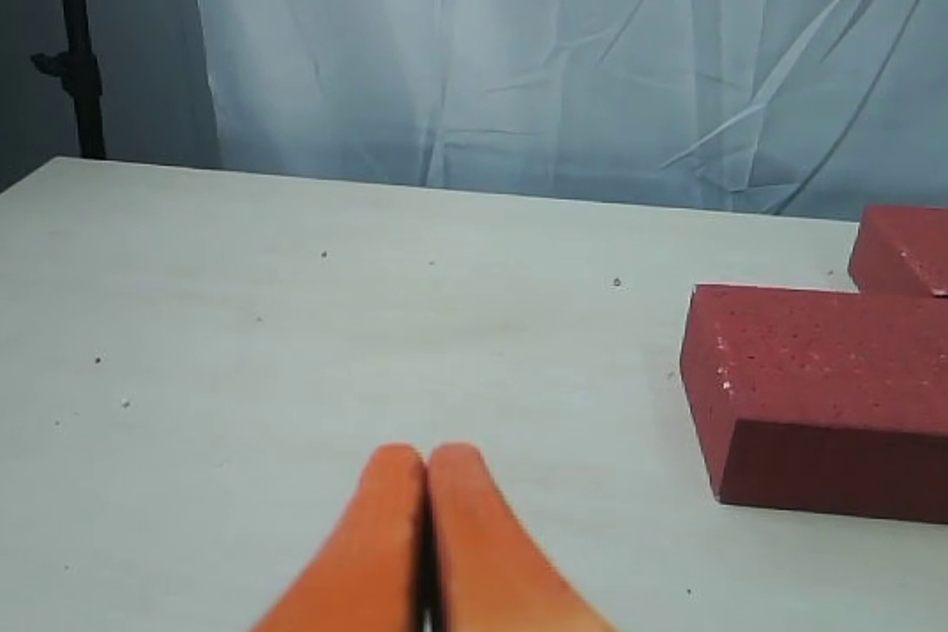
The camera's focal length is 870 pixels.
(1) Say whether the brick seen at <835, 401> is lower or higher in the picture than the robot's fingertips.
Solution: higher
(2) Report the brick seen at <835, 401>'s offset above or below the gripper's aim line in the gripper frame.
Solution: down 4.4 inches
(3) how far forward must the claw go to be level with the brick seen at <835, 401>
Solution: 9.3 inches
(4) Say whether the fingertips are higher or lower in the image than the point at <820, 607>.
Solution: higher
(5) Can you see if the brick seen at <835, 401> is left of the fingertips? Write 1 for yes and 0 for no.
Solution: 0
